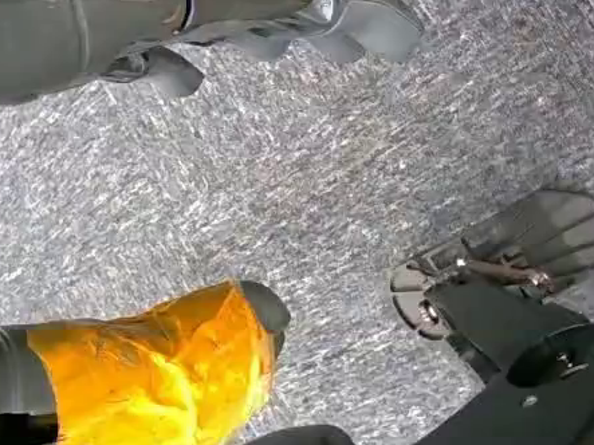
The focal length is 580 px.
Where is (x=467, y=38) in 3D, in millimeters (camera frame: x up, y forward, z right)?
(173, 547, 158)

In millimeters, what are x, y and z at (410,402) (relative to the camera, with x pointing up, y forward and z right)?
(-203, 670, 127)

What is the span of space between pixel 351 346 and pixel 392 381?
0.193ft

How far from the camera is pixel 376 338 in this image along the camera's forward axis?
668mm

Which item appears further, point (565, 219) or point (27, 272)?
point (27, 272)

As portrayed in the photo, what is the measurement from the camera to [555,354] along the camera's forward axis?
0.849 ft

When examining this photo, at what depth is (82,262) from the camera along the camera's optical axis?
2.720 ft

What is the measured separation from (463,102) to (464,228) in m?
0.12

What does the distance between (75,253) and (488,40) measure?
61.4cm

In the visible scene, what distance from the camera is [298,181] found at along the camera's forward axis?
2.152ft

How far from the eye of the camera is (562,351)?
0.26 meters

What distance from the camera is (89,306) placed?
84.6 cm

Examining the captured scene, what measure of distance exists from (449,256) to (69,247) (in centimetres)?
54.0

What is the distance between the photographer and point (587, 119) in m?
0.52

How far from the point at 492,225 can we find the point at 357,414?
0.943 feet

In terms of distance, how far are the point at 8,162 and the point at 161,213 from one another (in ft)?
0.91

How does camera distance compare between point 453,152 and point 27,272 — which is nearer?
point 453,152

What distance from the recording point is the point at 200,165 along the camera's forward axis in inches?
27.70

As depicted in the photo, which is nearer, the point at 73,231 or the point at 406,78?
the point at 406,78

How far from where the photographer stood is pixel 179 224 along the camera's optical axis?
2.424 ft

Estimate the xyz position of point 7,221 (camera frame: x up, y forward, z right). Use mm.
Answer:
(1, 871, -446)
